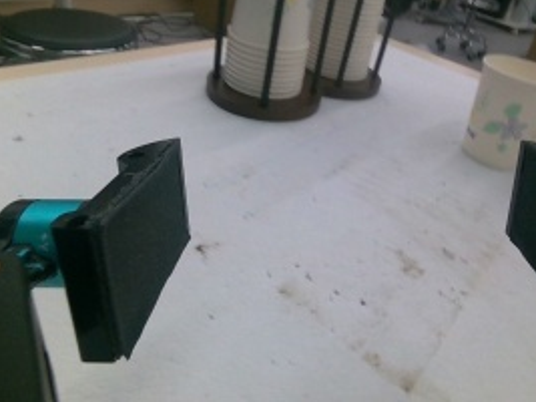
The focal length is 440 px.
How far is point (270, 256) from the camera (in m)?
0.235
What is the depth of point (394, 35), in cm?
343.8
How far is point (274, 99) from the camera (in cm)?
38.0
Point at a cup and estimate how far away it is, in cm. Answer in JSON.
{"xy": [522, 89], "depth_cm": 33.1}
